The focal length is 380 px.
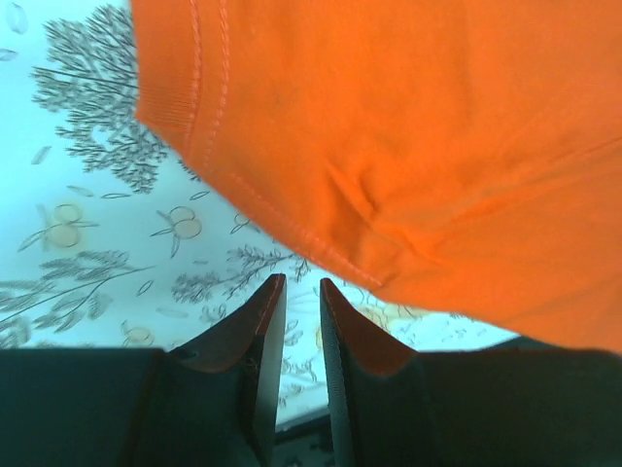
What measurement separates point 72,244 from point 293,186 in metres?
0.09

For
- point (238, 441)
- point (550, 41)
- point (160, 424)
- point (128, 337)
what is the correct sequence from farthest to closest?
point (128, 337) > point (550, 41) > point (238, 441) > point (160, 424)

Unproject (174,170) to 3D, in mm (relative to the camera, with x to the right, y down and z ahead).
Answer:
(-48, -25, 141)

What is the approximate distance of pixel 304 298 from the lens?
0.19m

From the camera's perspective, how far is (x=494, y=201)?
0.546ft

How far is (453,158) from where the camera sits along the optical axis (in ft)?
0.50

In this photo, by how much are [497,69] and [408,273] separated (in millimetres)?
89

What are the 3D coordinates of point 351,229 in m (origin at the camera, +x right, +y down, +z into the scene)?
(0.020, -0.003, 0.160)

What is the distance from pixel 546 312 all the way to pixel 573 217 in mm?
62

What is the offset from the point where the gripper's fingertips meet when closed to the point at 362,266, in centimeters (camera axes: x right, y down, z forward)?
(2.8, -0.5, 1.9)

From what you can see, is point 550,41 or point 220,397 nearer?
point 220,397

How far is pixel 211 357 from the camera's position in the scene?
0.07 meters

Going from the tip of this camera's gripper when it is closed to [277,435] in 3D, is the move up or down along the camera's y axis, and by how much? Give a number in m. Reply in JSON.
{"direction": "down", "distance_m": 0.112}

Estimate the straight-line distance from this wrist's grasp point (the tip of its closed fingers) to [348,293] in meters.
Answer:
0.05

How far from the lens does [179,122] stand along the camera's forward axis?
0.417 feet

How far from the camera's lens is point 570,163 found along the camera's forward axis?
0.532ft

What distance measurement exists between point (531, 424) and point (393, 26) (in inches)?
4.97

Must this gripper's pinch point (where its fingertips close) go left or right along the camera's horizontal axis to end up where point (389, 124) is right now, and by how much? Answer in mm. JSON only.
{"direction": "right", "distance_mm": 33}

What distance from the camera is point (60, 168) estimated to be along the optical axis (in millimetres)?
134

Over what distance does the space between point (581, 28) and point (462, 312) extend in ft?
0.44

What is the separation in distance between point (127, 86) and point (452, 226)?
0.456 ft

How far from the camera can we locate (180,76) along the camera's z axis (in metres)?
0.12

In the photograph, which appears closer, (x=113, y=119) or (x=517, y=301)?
(x=113, y=119)

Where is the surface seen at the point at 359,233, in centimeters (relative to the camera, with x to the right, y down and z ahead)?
(2.3, -0.1, 16.1)

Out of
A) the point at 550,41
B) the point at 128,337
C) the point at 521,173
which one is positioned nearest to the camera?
the point at 550,41

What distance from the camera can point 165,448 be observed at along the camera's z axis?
0.04 meters
